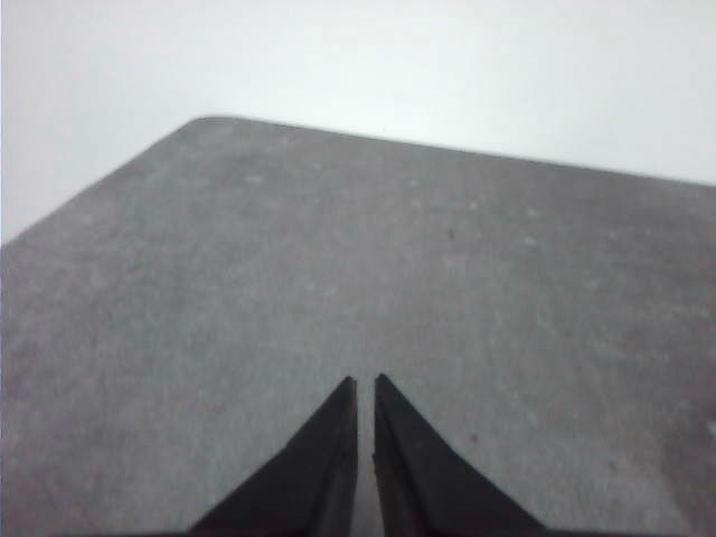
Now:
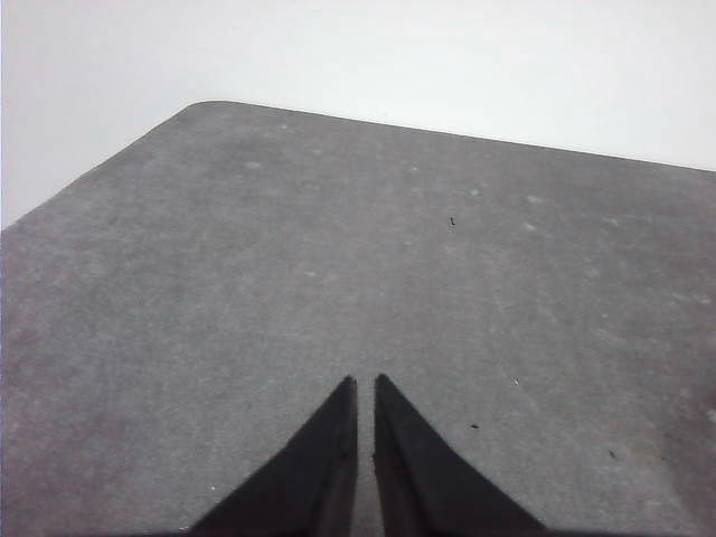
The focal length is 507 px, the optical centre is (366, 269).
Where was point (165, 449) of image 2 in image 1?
[165, 461]
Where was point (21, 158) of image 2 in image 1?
[24, 172]
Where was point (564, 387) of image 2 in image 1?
[564, 399]
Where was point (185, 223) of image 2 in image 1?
[186, 236]
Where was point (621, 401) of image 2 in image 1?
[621, 413]
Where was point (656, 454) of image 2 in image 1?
[656, 466]
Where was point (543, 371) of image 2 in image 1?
[542, 384]
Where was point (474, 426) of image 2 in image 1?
[474, 438]
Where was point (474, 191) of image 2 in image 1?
[473, 205]
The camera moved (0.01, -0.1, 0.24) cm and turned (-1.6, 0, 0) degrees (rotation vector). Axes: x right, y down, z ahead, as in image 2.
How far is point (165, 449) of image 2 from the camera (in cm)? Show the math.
In image 1: (165, 461)
Lens distortion: small
Corrected for the turn = (165, 461) rotated by (1.6, 0, 0) degrees = (167, 445)
Shift in y = 445 − 449 = -4 px, too small to triangulate
Depth ≈ 24.0 cm
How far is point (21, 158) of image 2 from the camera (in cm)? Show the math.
In image 1: (24, 172)
Lens distortion: small
Corrected for the turn = (24, 172) rotated by (1.6, 0, 0) degrees = (22, 157)
Shift in x = 22 − 21 = 1 px, too small to triangulate
Depth ≈ 75.6 cm
